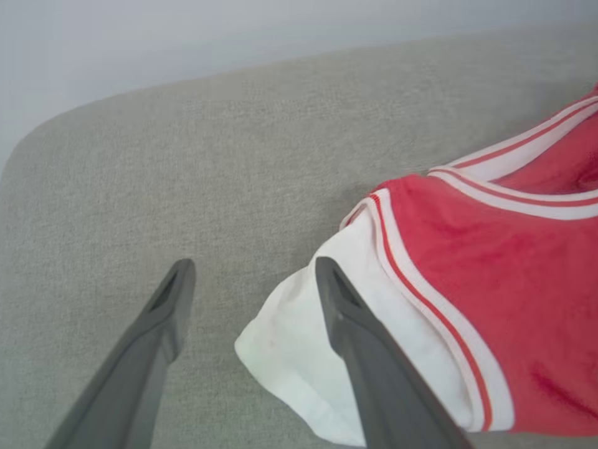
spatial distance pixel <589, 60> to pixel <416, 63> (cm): 16.0
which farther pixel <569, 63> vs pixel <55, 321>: pixel <569, 63>
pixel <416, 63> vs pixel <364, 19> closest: pixel <416, 63>
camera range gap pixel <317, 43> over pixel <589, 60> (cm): 15.9
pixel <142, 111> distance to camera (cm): 26.5
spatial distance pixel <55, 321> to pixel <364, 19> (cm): 50.4
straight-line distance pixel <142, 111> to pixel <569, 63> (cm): 38.6
